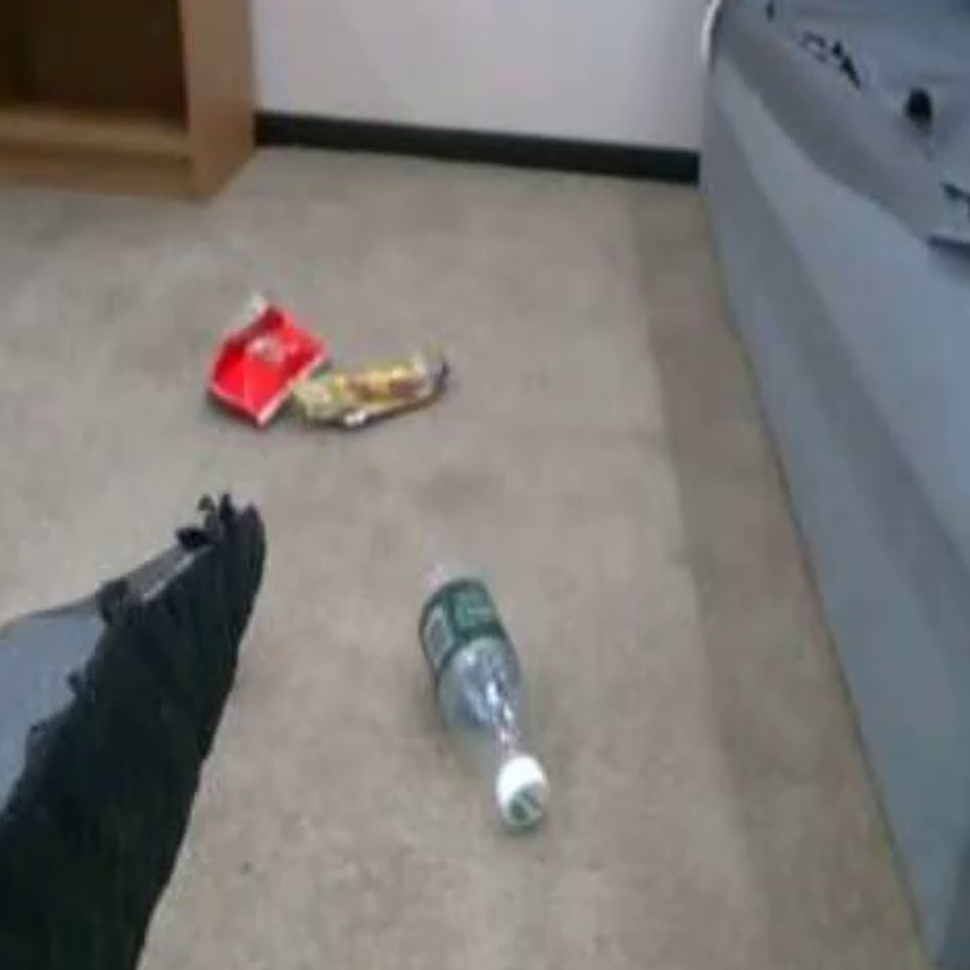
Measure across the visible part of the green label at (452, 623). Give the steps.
Actual size: about 5.4 cm
Opposite edges: (421, 641), (492, 602)
Size in the image = sqrt((492 - 421)^2 + (641 - 602)^2) = 81 px
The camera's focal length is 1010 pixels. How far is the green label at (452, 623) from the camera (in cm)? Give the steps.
Distance = focal length * actual size / size in the image = 1010 * 5.4 / 81 = 67.3 cm
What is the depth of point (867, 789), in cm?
70.7
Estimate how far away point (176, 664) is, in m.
0.097
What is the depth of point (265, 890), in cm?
59.9
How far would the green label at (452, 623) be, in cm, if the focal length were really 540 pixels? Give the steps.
Distance = focal length * actual size / size in the image = 540 * 5.4 / 81 = 36.0 cm
